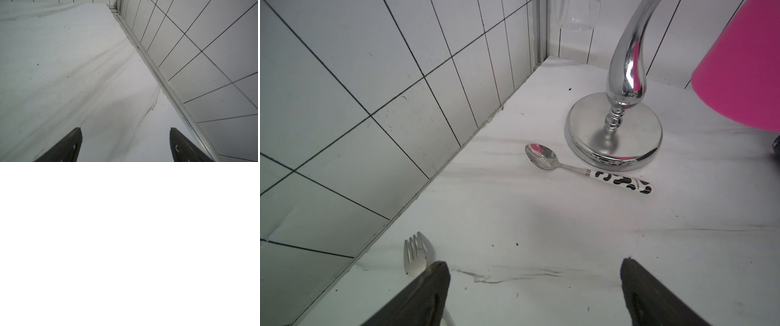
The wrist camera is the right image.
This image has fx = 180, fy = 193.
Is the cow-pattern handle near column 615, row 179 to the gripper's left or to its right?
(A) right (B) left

(A) right

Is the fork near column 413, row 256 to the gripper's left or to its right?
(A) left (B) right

(A) left

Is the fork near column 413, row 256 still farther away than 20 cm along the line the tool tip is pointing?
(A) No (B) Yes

(A) No

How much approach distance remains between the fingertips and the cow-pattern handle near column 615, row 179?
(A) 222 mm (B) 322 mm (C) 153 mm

(C) 153 mm

